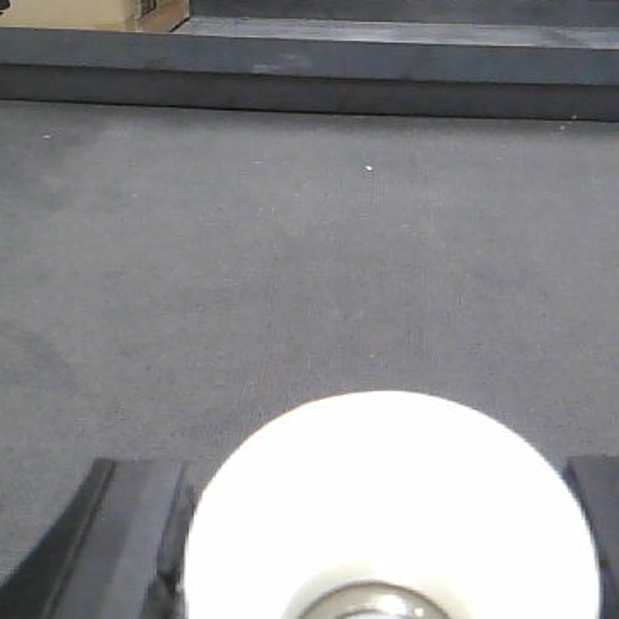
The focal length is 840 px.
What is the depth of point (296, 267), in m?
0.649
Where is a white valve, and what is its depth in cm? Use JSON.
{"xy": [391, 538], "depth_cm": 11.1}
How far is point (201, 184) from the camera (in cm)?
75.7
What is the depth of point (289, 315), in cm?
60.0
